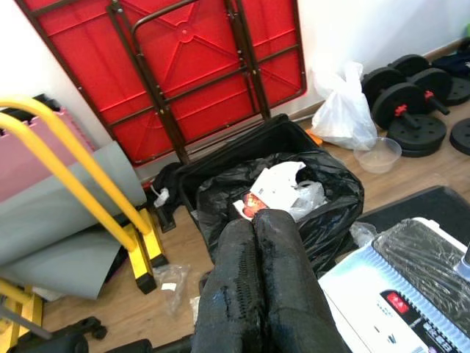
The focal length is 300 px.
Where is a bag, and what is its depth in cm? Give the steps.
Pixel: (341, 121)
Opposite edges: (331, 72), (348, 148)
Span in pixels = sqrt((348 - 331)^2 + (148 - 72)^2) = 78 px
Actual span: about 33.8 cm
Depth = focal length * actual span / span in pixels = 300 * 33.8 / 78 = 130.0 cm
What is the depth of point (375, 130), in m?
1.247
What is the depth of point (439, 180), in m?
1.085
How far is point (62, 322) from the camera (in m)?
1.100
